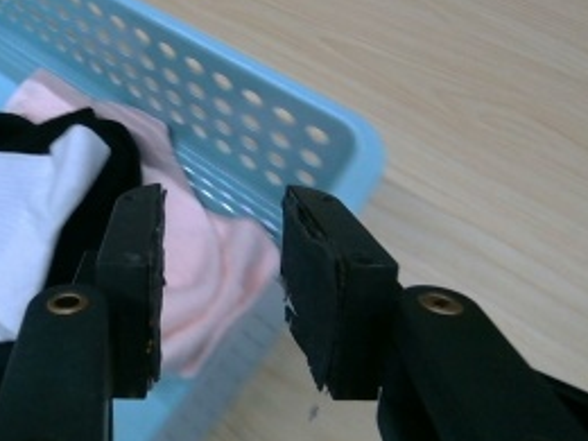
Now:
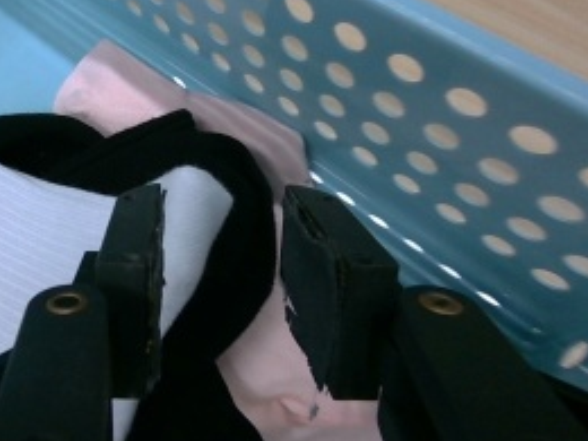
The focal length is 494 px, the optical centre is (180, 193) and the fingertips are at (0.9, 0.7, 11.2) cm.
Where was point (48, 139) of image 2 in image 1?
out of view
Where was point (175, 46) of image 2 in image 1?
[86, 70]
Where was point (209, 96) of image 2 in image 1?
[108, 101]
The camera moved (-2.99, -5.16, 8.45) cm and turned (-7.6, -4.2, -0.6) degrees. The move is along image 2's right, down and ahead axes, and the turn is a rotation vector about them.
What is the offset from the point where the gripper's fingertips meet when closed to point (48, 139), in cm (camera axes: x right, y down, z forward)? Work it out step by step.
In image 1: out of view, so can't triangulate
Estimated depth ~ 17.7 cm
Right of the camera = (x - centre x) * depth / focal length = (48 - 180) * 17.7 / 494 = -4.7 cm
Down from the camera = (y - centre y) * depth / focal length = (139 - 193) * 17.7 / 494 = -1.9 cm
From the fingertips = (right, down, depth) - fingertips = (-4.7, -1.9, 17.7) - (0.9, 0.7, 11.2) = (-5.6, -2.6, 6.5) cm
Is that point where the fingertips would close? no
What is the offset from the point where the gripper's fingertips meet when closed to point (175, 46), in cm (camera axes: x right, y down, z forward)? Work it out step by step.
In image 1: (86, 70)
Lens distortion: small
With the camera's turn undone = (86, 70) rotated by (7.6, 4.2, 0.6) degrees = (122, -1)
Disparity in x = 122 - 175 = -53 px
Pixels from centre = 122 - 180 = -58 px
Depth = (focal length * move right - pixels from centre * move ahead) / disparity = (494 * (-2.99) - (-58) * 8.45) / (-53) = (-1477.06 - (-490.1)) / (-53) = -986.96 / (-53) = 18.6 cm
Right of the camera = (x - centre x) * depth / focal length = (175 - 180) * 18.6 / 494 = -0.2 cm
Down from the camera = (y - centre y) * depth / focal length = (46 - 193) * 18.6 / 494 = -5.5 cm
From the fingertips = (right, down, depth) - fingertips = (-0.2, -5.5, 18.6) - (0.9, 0.7, 11.2) = (-1.1, -6.2, 7.4) cm
Is that point where the fingertips would close? no
